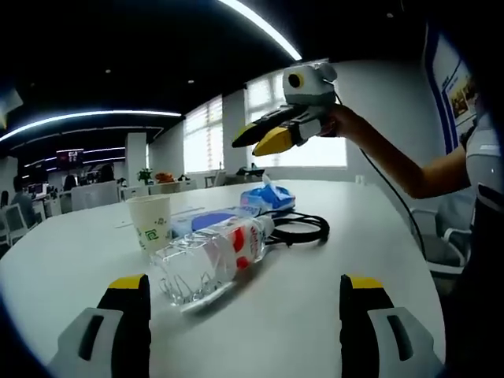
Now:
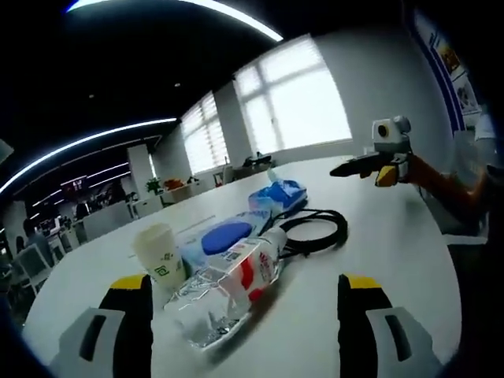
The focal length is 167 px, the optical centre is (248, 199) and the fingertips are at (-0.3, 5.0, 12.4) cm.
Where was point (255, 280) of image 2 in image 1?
[244, 249]
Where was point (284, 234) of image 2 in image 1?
[272, 224]
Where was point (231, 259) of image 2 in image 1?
[225, 225]
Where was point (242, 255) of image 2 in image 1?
[235, 224]
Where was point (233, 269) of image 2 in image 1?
[227, 233]
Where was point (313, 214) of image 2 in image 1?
[299, 218]
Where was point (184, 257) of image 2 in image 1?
[174, 229]
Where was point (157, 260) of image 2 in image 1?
[150, 222]
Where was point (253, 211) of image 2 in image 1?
[243, 206]
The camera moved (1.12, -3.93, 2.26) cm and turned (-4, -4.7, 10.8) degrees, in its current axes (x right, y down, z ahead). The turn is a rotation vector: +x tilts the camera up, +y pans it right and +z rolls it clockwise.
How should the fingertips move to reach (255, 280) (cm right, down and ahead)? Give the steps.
Match in image 1: (244, 249)
Lens distortion: too large to triangulate
Estimated depth ≈ 14.4 cm
Right of the camera ≈ 0.7 cm
Down from the camera ≈ 7.7 cm
Offset = (right, down, depth) − fingertips = (0.7, 7.7, 14.4) − (-0.3, 5.0, 12.4) = (1.0, 2.7, 2.0) cm
Between the fingers? no
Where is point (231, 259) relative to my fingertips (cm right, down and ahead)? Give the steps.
Match in image 1: (225, 225)
Lens distortion: small
Corrected for the turn = (225, 225) rotated by (4, 4.7, -10.8) degrees = (243, 216)
Disparity in y = 216 − 259 = -43 px
Pixels from centre = 216 − 199 = 17 px
Depth = (focal length × move down − pixels from centre × move ahead) ÷ disparity = (167 × (-3.93) − 17 × 2.26) ÷ (-43) = (-656.31 − 38.42) ÷ (-43) = -694.73 ÷ (-43) = 16.2 cm
Right of the camera ≈ -1.8 cm
Down from the camera ≈ 6.1 cm
Offset = (right, down, depth) − fingertips = (-1.8, 6.1, 16.2) − (-0.3, 5.0, 12.4) = (-1.5, 1.1, 3.8) cm
Between the fingers? no
